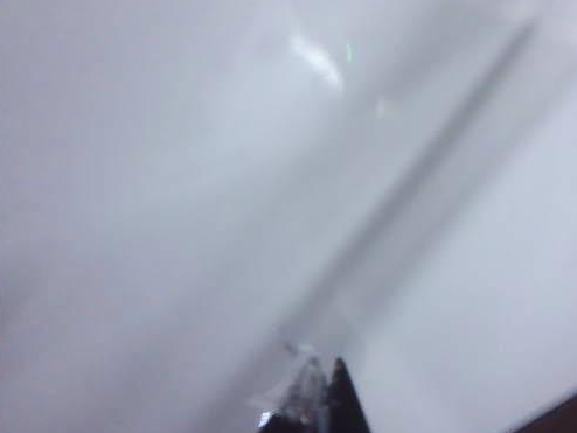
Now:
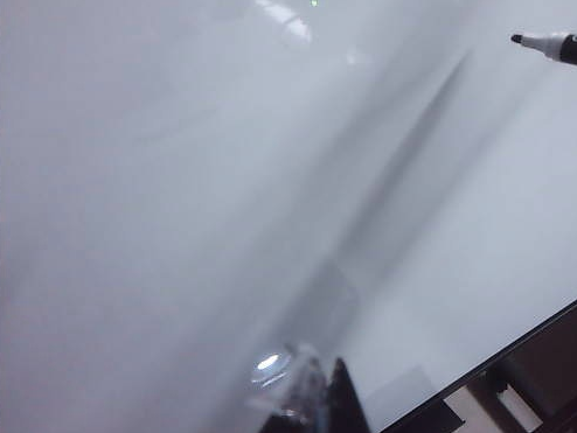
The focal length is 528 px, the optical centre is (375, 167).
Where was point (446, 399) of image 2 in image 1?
out of view
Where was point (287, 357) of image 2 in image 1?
hidden
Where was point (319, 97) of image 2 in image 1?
[343, 143]
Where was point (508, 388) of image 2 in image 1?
out of view
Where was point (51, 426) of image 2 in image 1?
out of view
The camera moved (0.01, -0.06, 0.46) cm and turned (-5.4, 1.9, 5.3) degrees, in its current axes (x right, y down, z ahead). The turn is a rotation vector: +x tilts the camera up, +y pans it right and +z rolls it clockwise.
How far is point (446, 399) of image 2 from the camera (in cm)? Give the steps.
Match in image 1: out of view, so can't triangulate
Depth ≈ 54.2 cm
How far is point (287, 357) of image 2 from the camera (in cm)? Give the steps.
Match in image 1: hidden, so can't triangulate
Depth ≈ 36.4 cm
